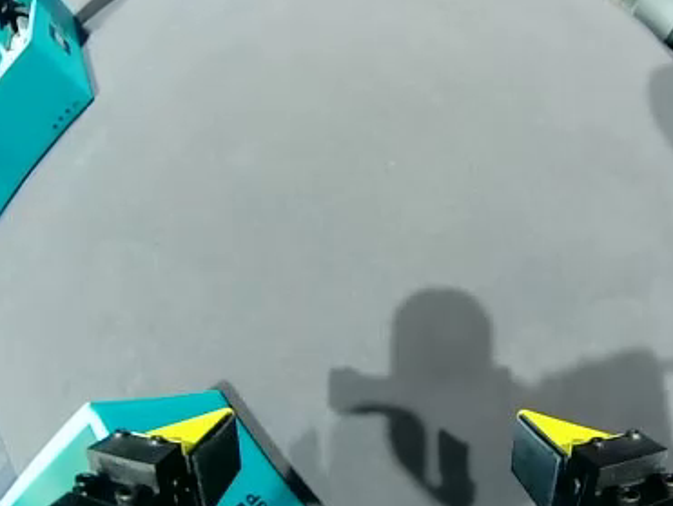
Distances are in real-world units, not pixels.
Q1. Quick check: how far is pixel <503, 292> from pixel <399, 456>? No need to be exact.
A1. roughly 14 cm

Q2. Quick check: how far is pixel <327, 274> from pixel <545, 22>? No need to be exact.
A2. roughly 36 cm

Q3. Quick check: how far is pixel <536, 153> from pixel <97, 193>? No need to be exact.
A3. roughly 43 cm

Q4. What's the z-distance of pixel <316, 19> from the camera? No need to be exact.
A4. roughly 37 cm

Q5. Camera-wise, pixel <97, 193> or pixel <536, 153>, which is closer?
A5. pixel <536, 153>

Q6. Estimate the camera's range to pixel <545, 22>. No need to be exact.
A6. roughly 32 cm

